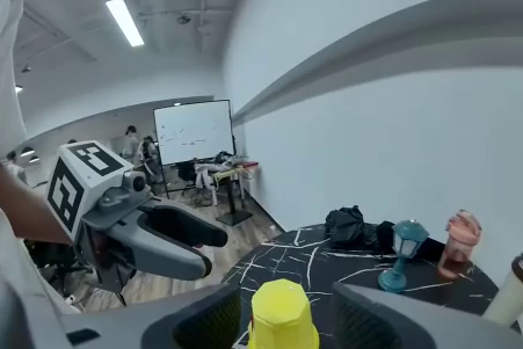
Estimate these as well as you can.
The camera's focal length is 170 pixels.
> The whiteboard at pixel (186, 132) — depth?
Approximately 242.7 cm
